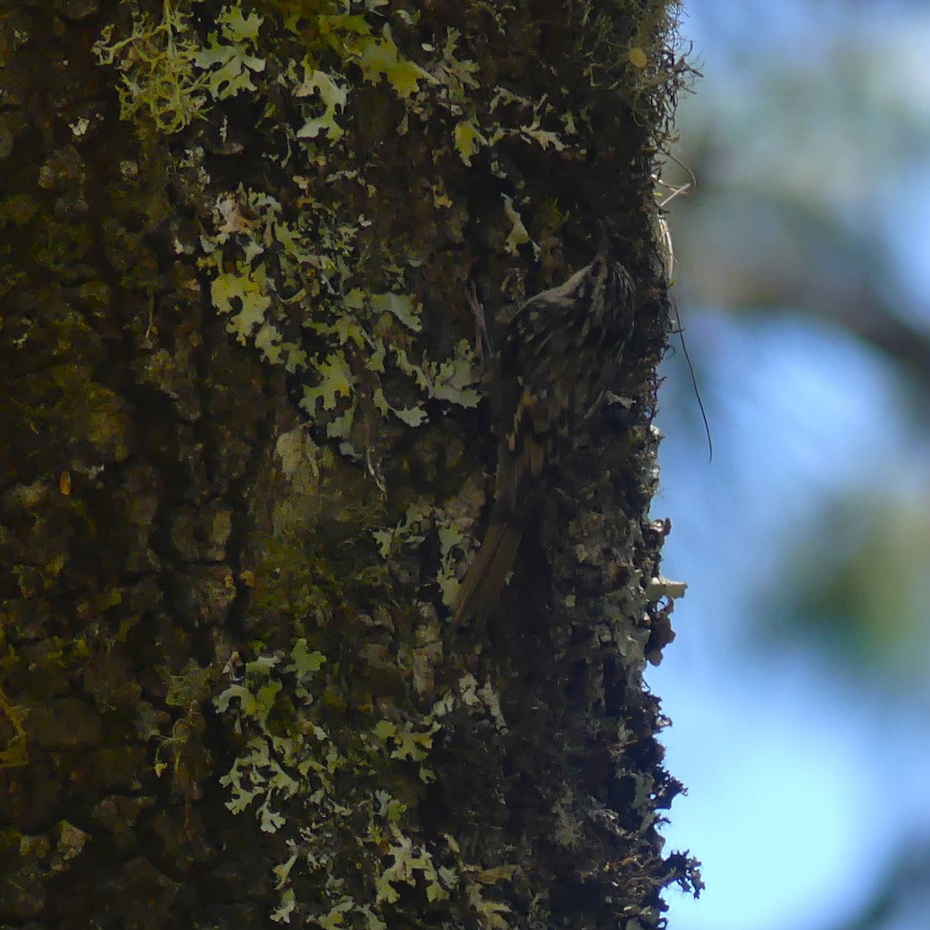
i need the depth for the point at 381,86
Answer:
55.3 centimeters.
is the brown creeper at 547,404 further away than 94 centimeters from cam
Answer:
No.
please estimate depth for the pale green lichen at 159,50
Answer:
52.4 centimeters.
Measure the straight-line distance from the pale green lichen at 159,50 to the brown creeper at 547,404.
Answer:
15.2 centimeters.
